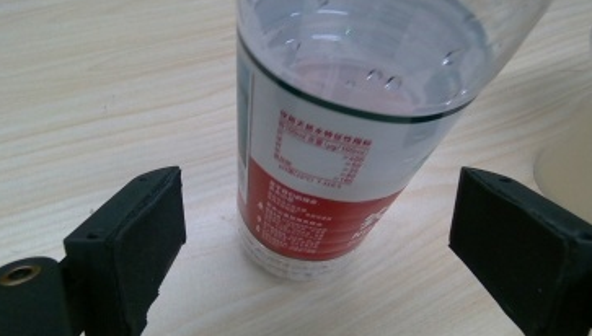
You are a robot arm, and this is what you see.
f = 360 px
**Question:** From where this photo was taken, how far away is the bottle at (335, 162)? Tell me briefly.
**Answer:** The bottle at (335, 162) is at a depth of 90 mm.

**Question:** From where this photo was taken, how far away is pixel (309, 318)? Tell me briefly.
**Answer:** Pixel (309, 318) is at a depth of 167 mm.

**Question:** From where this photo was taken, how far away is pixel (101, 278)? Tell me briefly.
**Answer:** Pixel (101, 278) is at a depth of 64 mm.

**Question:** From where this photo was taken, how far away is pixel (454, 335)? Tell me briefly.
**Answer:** Pixel (454, 335) is at a depth of 169 mm.

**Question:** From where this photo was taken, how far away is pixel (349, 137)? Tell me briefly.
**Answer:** Pixel (349, 137) is at a depth of 82 mm.

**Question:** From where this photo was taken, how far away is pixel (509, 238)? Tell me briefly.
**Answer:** Pixel (509, 238) is at a depth of 78 mm.

